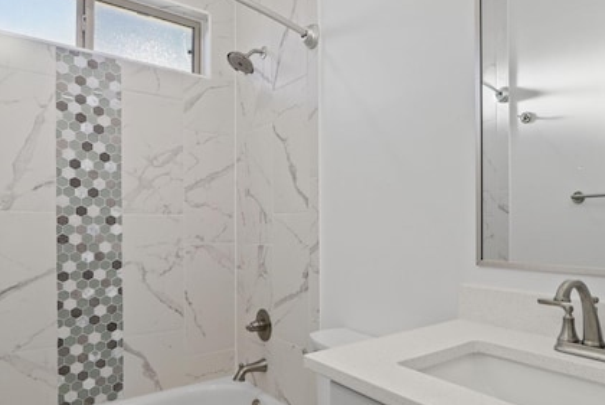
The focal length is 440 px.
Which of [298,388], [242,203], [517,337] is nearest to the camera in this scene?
[517,337]

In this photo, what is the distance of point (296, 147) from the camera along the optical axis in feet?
6.38

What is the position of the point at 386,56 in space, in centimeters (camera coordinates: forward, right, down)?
(148, 29, -49)

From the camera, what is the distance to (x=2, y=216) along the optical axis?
1.83 metres

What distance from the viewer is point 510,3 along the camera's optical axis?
44.8 inches

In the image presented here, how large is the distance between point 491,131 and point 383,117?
0.42 metres

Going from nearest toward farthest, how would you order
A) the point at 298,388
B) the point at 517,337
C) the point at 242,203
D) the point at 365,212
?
1. the point at 517,337
2. the point at 365,212
3. the point at 298,388
4. the point at 242,203

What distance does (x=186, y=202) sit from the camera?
2.24 metres

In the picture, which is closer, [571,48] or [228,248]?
[571,48]

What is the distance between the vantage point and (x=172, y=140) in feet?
7.28

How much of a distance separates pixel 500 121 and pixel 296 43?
1105mm

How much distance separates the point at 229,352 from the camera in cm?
235

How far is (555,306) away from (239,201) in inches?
67.8

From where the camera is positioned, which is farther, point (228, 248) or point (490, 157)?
point (228, 248)

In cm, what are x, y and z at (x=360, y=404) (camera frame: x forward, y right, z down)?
(75, 11, 36)

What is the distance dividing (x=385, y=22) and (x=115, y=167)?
1.34 meters

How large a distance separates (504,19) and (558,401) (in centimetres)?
94

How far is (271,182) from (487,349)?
137 centimetres

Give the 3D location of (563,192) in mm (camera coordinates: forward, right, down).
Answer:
(1005, 628, -23)

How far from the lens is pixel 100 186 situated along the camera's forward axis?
2025 millimetres

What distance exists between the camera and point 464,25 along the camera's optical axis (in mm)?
1225

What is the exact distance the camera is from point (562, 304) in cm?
83

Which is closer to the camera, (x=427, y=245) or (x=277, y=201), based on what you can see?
(x=427, y=245)
